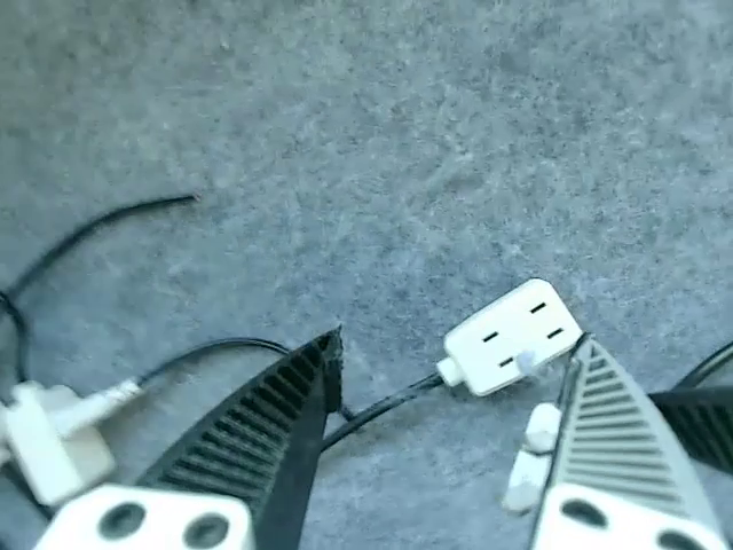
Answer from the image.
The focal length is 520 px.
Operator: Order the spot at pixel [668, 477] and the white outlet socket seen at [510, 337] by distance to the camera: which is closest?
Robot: Going with the spot at pixel [668, 477].
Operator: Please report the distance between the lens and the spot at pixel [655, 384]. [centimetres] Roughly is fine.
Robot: I'd say 22 cm.
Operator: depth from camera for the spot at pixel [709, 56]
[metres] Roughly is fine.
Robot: About 0.21 m from the camera.
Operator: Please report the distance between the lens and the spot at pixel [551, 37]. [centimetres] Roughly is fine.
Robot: Looks like 22 cm.
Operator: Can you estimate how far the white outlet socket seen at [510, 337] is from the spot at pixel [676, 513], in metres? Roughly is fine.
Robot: That's roughly 0.15 m.
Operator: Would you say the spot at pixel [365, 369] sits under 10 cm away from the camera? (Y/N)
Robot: N.
